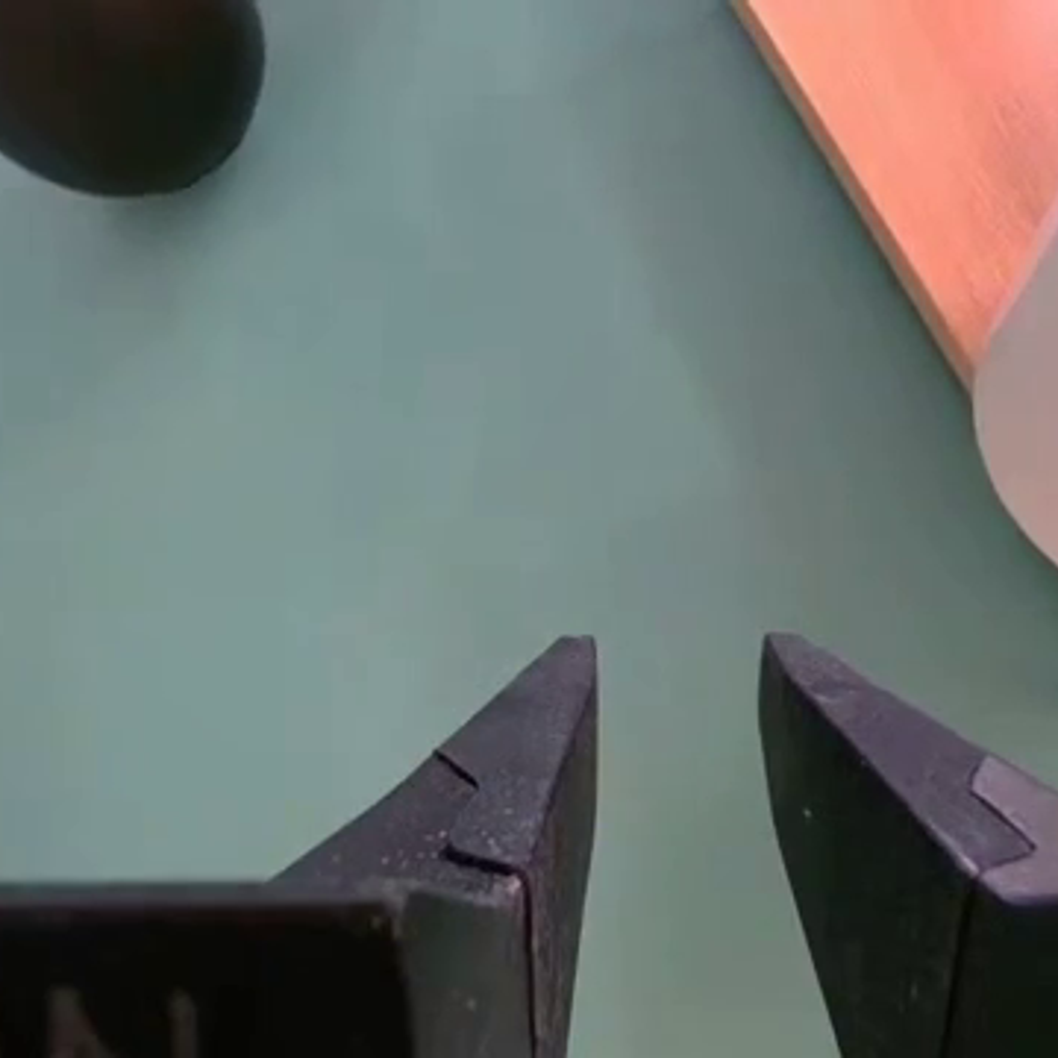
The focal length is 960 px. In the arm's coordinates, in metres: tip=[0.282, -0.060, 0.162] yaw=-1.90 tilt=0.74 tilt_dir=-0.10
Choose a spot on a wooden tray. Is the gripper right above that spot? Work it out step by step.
Wooden tray: at (944, 89)
Going straight down, the gripper lands at: (777, 807)
Offset right in the image ≈ 0.062 m
Offset up in the image ≈ 0.192 m
Image right, in the arm's axes = (cos(yaw), sin(yaw)) = (cos(-1.90), sin(-1.90)) = (-0.323, -0.946)
Image up, in the arm's axes = (-sin(yaw), cos(yaw)) = (0.946, -0.323)
Move = offset right · image right + offset up · image up = 0.062 · (-0.323, -0.946) + 0.192 · (0.946, -0.323) = (0.162, -0.121) m
Target = tip + move = (0.282, -0.060) + (0.162, -0.121) = (0.444, -0.181) m
Distance to move = √(0.162² + (-0.121)²) = 0.202 m
Lined up (within 0.02 m)? 0.202 ≥ 0.02, so no
